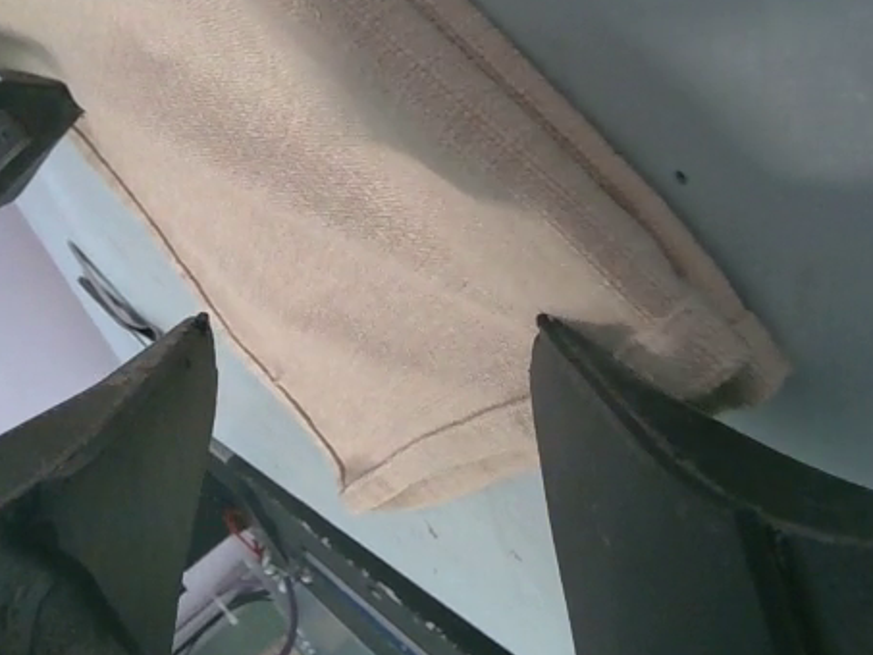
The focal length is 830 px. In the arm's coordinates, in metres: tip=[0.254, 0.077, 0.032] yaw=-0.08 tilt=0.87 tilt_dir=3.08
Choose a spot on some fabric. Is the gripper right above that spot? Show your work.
Fabric: at (390, 205)
Spot straight below the gripper: (453, 270)
Gap right in the image ≈ -0.016 m
Gap up in the image ≈ 0.005 m
Image right, in the arm's axes = (cos(yaw), sin(yaw)) = (cos(-0.08), sin(-0.08)) = (0.997, -0.080)
Image up, in the arm's axes = (-sin(yaw), cos(yaw)) = (0.080, 0.997)
Move = gap right · image right + gap up · image up = -0.016 · (0.997, -0.080) + 0.005 · (0.080, 0.997) = (-0.016, 0.006) m
Target = tip + move = (0.254, 0.077) + (-0.016, 0.006) = (0.238, 0.083) m
Length of the move = √((-0.016)² + 0.006²) = 0.017 m
Lined up (within 0.02 m)? 0.017 < 0.02, so yes
